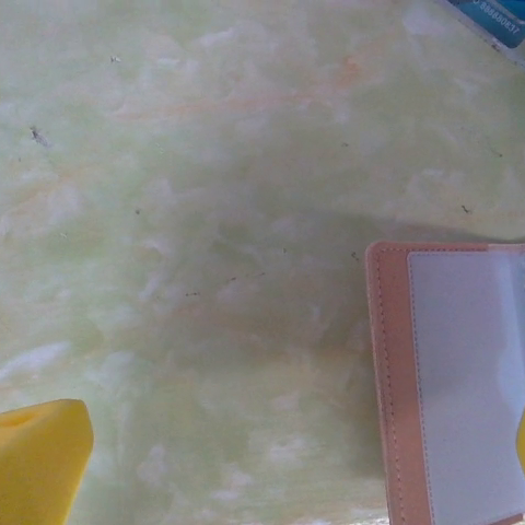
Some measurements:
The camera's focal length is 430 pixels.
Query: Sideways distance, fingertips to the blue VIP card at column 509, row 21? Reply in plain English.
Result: Laterally, the blue VIP card at column 509, row 21 lies away from the gripper tips by 8.8 centimeters to the right.
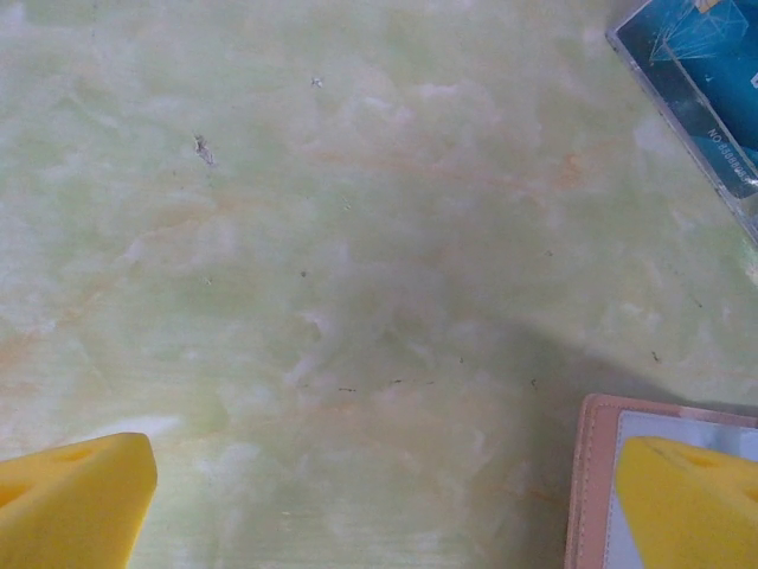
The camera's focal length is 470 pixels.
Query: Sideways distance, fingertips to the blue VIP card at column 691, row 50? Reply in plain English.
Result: Laterally, the blue VIP card at column 691, row 50 lies away from the gripper tips by 11.5 centimeters to the right.
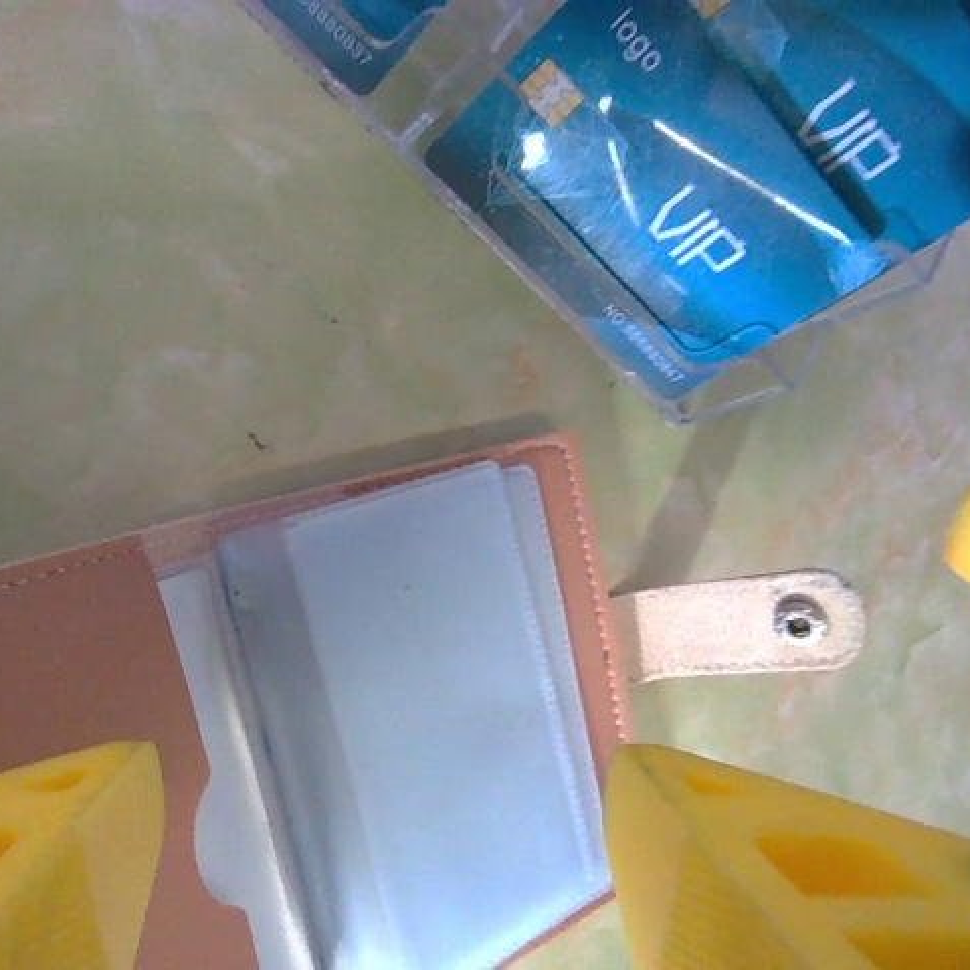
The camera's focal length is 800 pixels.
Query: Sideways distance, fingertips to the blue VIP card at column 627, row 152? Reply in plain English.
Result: Laterally, the blue VIP card at column 627, row 152 lies away from the gripper tips by 4.9 centimeters to the right.
